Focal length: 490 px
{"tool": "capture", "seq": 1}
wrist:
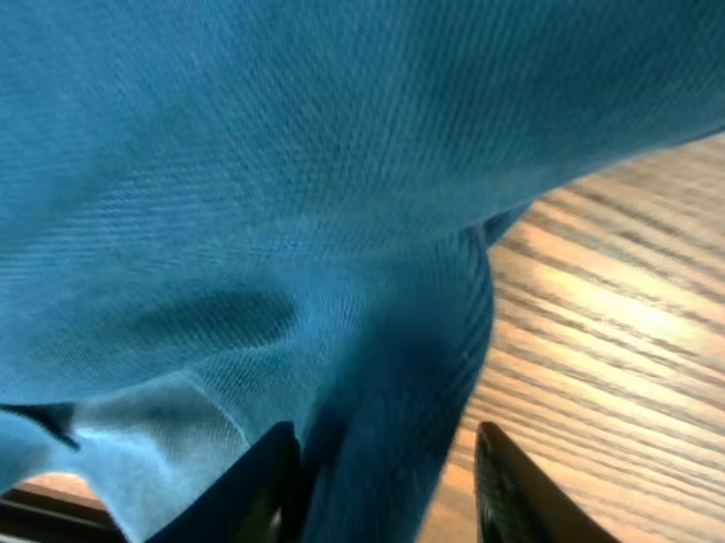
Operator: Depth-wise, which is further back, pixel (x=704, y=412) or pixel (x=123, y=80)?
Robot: Pixel (x=704, y=412).
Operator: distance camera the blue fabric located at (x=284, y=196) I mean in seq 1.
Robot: About 8.0 cm.
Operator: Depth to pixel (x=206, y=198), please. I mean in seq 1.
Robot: About 8.2 cm.
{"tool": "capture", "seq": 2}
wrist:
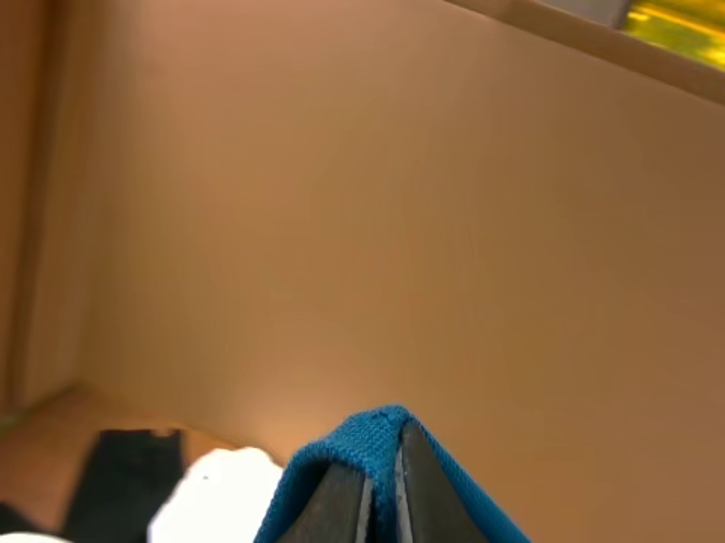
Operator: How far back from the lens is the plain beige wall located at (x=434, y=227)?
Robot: About 65.1 cm.
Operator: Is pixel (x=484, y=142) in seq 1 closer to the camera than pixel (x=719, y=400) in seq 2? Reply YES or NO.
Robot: YES.
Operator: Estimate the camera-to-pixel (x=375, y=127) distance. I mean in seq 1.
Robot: About 7.3 cm.
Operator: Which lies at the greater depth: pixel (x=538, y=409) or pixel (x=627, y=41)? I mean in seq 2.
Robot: Pixel (x=538, y=409).
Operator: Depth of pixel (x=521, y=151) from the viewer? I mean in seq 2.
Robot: About 59.4 cm.
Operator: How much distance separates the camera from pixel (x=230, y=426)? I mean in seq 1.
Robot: About 13.9 cm.
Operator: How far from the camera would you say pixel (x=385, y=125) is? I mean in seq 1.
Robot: About 7.2 cm.
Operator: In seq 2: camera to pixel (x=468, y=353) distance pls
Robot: About 69.4 cm.
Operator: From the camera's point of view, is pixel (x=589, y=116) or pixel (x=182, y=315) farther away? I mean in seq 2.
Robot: Pixel (x=182, y=315).
